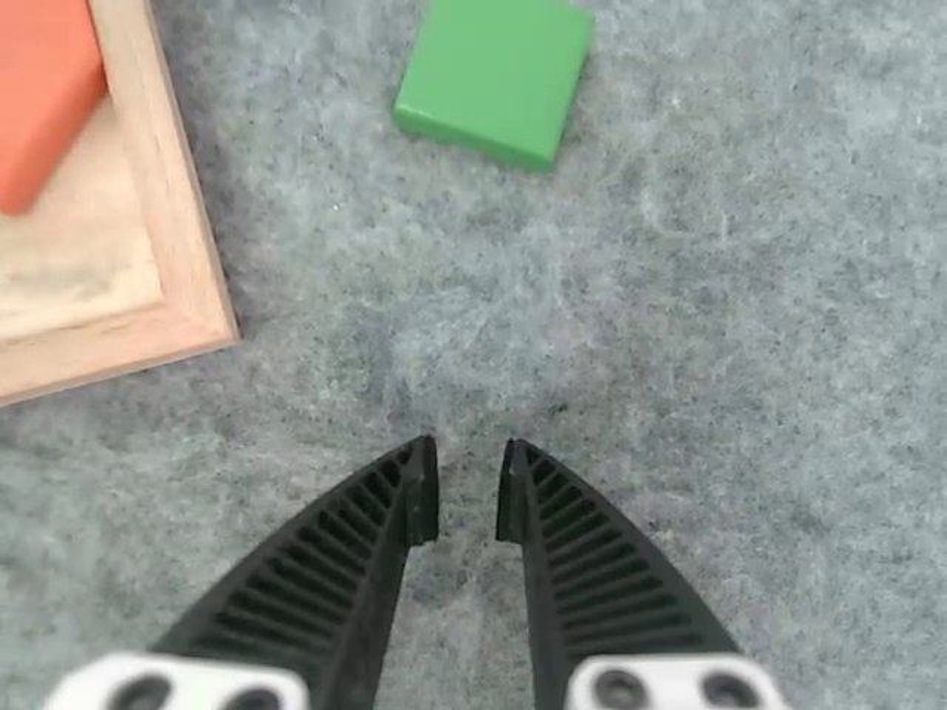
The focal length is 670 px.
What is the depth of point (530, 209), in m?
0.153
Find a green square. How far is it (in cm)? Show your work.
Location: (496, 76)
Edges: (413, 45), (573, 93)
Span in the image = sqrt((573 - 413)**2 + (93 - 45)**2) = 167 px
Actual span ~ 3.6 cm
Depth = focal length * actual span / span in the image = 670 * 3.6 / 167 = 14.4 cm
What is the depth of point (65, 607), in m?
0.130
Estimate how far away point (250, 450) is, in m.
0.138
